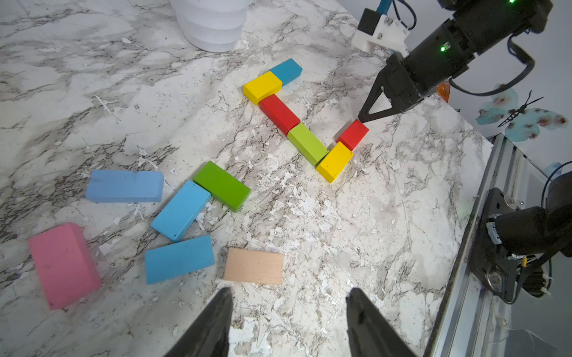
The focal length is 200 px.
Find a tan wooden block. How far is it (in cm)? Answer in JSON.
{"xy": [253, 265], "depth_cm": 20.8}
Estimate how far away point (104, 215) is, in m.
0.201
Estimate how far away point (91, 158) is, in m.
0.217
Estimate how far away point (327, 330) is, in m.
0.217
